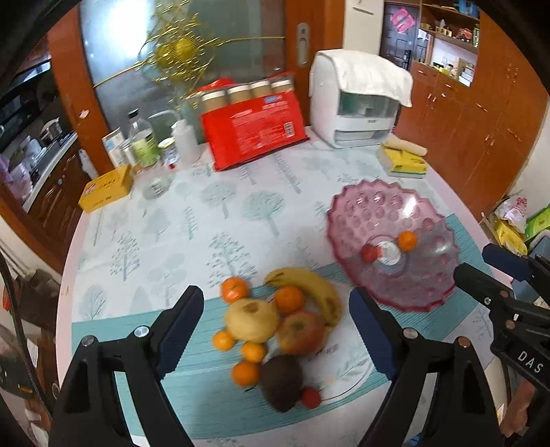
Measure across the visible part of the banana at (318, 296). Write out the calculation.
Physical span ≈ 12.1 cm
Edges: (276, 269), (342, 312)
Span in the image = √((342 − 276)² + (312 − 269)²) = 79 px
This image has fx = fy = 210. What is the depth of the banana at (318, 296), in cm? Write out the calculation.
Distance from the camera = focal length × physical span ÷ span in the image = 210 × 12.1 ÷ 79 = 32.2 cm
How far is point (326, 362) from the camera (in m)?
0.26
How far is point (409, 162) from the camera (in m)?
0.47
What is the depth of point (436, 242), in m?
0.33
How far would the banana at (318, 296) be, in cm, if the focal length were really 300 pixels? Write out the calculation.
Distance from the camera = focal length × physical span ÷ span in the image = 300 × 12.1 ÷ 79 = 45.9 cm
